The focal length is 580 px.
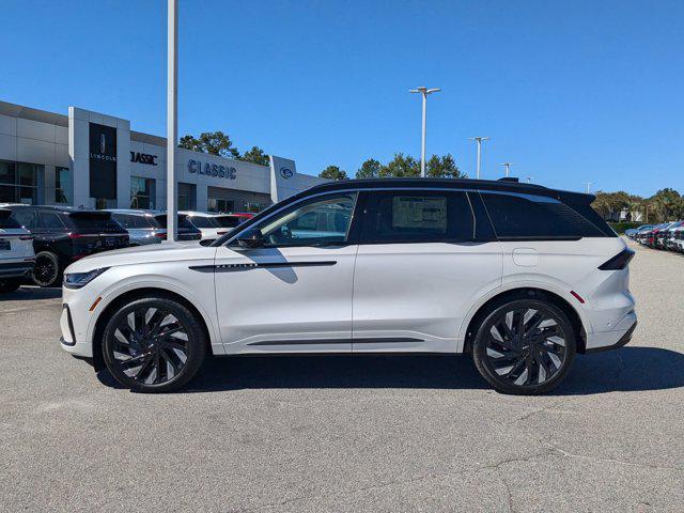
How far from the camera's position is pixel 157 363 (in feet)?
16.0

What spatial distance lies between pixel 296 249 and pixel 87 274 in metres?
1.80

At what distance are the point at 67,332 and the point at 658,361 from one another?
581 cm

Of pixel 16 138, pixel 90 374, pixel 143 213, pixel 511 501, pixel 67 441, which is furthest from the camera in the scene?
pixel 16 138

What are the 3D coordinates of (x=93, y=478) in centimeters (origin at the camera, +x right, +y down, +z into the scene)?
(-145, 130, 339)

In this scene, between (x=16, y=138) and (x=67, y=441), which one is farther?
(x=16, y=138)

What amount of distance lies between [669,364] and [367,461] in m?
3.99

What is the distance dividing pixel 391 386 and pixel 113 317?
2469 mm

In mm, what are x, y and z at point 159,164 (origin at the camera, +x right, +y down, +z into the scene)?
(-10771, -5464, 34281)

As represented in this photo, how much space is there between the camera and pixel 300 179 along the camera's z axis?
5103 centimetres

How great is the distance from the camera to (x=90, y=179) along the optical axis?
91.8 ft

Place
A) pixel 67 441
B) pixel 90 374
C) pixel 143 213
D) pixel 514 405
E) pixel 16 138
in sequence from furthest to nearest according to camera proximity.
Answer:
pixel 16 138 → pixel 143 213 → pixel 90 374 → pixel 514 405 → pixel 67 441

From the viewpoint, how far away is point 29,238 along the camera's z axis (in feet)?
33.8

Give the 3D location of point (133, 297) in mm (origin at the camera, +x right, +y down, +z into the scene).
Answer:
(-1780, 351, 4941)

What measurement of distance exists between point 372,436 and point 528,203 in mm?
2473

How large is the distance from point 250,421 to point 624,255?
3399 millimetres

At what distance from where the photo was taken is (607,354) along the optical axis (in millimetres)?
6445

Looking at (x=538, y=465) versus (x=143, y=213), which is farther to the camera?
(x=143, y=213)

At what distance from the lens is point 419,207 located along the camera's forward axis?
16.5 feet

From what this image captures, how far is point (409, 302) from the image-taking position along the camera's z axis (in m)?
4.86

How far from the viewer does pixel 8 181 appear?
83.3ft

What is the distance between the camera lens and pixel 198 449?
3.82m

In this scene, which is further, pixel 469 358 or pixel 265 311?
pixel 469 358
